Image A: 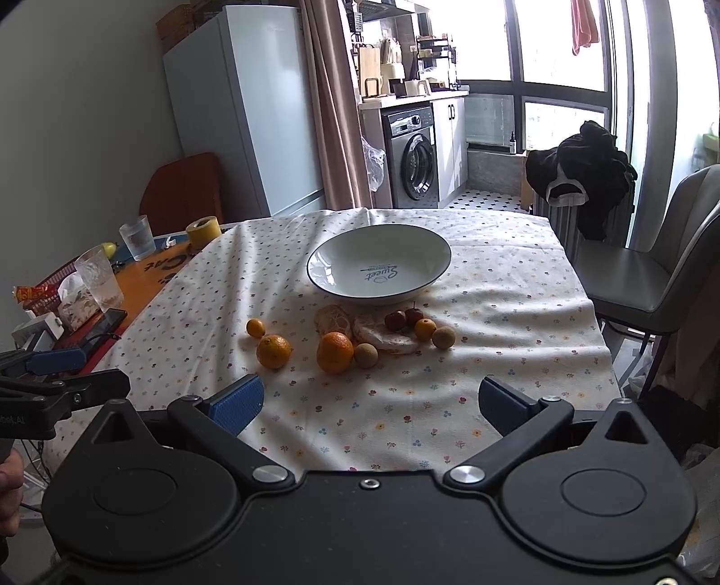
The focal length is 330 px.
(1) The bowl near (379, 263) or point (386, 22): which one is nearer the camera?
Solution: bowl near (379, 263)
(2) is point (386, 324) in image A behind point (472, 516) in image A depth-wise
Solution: yep
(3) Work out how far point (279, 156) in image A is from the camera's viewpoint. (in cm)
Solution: 117.8
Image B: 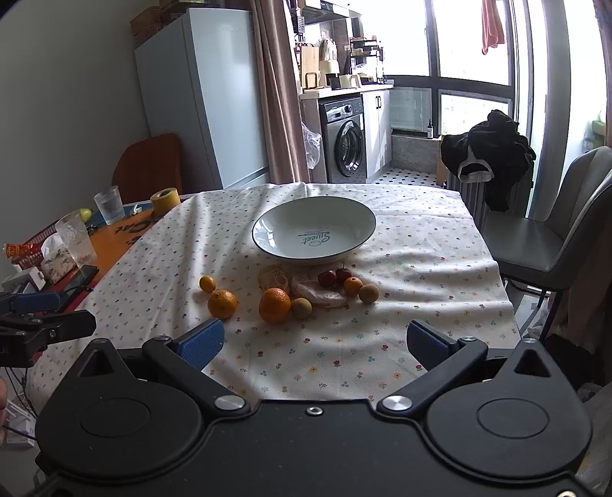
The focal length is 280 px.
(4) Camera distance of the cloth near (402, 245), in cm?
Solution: 45.4
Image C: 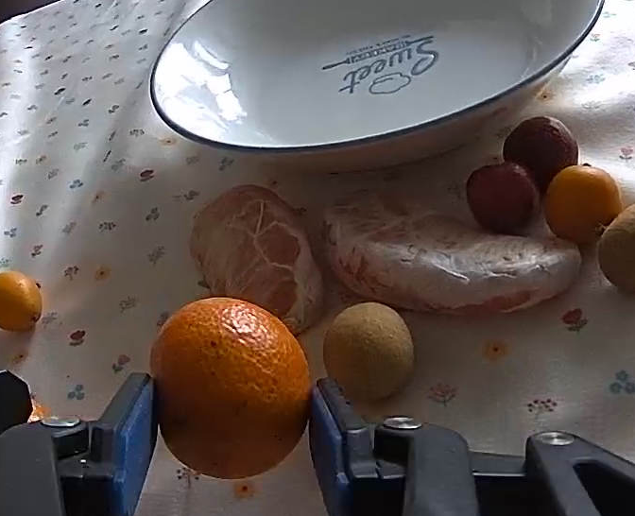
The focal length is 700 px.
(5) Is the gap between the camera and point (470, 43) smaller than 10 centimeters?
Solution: nope
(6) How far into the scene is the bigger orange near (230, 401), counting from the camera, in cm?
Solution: 12.9
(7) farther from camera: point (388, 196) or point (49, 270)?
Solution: point (49, 270)
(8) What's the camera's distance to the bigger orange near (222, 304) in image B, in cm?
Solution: 34.9
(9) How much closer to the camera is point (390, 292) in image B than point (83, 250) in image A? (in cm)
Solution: 63.9
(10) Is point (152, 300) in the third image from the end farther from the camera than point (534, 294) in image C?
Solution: yep
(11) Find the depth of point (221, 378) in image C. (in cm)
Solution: 13.0
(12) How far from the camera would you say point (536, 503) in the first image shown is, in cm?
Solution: 4.4
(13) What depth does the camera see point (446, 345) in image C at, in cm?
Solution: 20.3
